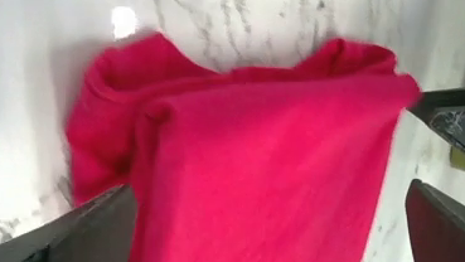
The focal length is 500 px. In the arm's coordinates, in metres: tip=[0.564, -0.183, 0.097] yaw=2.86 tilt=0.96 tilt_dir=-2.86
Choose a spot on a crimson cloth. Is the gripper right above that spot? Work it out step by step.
Crimson cloth: at (253, 168)
Going straight down, the gripper lands at: (162, 145)
Error right in the image ≈ 0.051 m
Error up in the image ≈ -0.032 m
Image right, in the arm's axes = (cos(yaw), sin(yaw)) = (cos(2.86), sin(2.86)) = (-0.961, 0.278)
Image up, in the arm's axes = (-sin(yaw), cos(yaw)) = (-0.278, -0.961)
Move = error right × image right + error up × image up = 0.051 × (-0.961, 0.278) + (-0.032) × (-0.278, -0.961) = (-0.040, 0.045) m
New position = tip + move = (0.564, -0.183) + (-0.040, 0.045) = (0.524, -0.138) m
Length of the move = √((-0.040)² + 0.045²) = 0.060 m
Lined up (within 0.02 m)? 0.060 ≥ 0.02, so no
